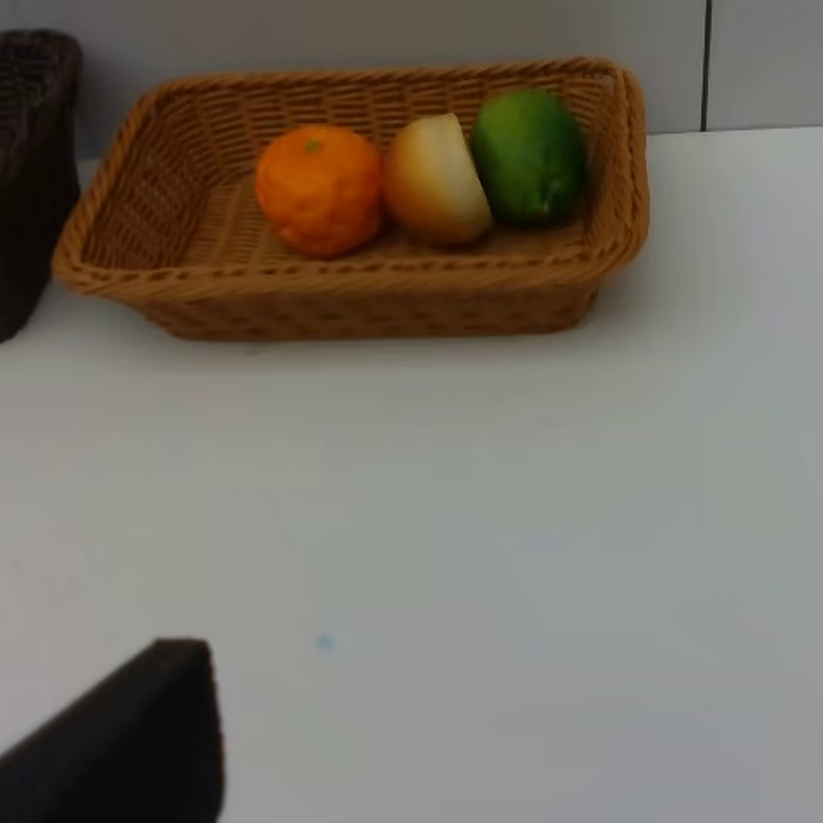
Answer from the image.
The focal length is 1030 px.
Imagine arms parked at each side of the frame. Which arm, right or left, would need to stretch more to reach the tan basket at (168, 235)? right
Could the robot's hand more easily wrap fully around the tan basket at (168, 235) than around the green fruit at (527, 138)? no
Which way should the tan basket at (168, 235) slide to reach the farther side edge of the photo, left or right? right
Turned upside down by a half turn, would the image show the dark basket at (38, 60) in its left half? no
